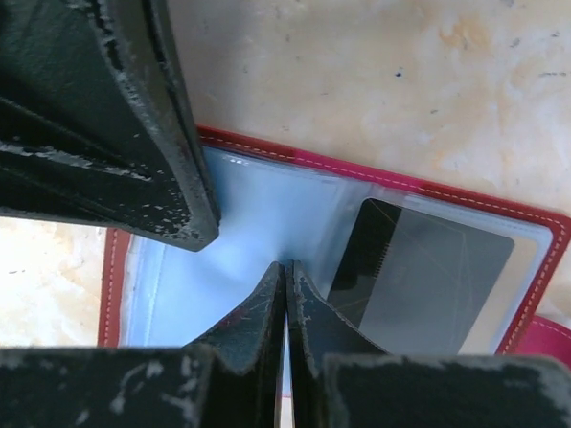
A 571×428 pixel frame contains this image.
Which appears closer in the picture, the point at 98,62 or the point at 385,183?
the point at 98,62

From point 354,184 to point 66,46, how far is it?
0.296 ft

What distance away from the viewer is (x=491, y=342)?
15.4 cm

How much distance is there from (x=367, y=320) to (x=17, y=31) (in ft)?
0.43

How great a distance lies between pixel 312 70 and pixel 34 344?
15.8 cm

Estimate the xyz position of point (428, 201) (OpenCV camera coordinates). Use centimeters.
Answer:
(4.8, -0.4, 13.8)

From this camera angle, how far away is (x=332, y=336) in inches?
3.17

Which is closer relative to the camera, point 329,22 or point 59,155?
point 59,155

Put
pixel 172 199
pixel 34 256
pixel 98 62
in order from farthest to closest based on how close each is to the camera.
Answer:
pixel 34 256
pixel 172 199
pixel 98 62

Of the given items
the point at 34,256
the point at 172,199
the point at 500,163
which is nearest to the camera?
the point at 172,199

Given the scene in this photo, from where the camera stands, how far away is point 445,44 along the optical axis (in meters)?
0.12

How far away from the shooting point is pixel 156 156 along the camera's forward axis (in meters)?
0.10

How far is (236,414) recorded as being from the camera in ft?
0.16

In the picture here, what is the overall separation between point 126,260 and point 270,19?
0.10 meters

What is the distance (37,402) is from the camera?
3.1 cm

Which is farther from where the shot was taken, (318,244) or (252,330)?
(318,244)

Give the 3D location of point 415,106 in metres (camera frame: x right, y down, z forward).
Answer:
(0.042, -0.034, 0.131)

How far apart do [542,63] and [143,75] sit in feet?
0.39

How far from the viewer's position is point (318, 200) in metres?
0.14

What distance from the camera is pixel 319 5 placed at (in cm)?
12.2

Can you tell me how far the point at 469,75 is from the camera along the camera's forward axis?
127 millimetres

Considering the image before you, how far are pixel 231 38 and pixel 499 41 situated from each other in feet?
0.27

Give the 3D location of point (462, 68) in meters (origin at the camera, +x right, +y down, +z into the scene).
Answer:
(0.055, -0.045, 0.126)
